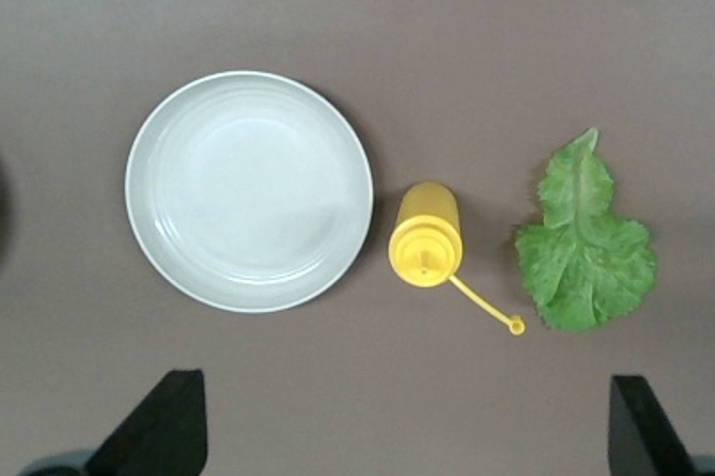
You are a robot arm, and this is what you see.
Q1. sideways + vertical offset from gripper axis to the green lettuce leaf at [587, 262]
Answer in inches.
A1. Right: 4.8 inches; down: 3.6 inches.

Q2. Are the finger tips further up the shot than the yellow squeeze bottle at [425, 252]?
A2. No.

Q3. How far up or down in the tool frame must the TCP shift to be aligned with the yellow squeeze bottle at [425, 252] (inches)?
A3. Down: 1.7 inches.

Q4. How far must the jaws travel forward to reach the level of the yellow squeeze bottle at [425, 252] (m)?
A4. 0.270 metres.

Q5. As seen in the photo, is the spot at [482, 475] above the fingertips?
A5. No.

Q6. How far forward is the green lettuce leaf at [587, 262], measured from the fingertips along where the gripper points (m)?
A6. 0.409 metres.

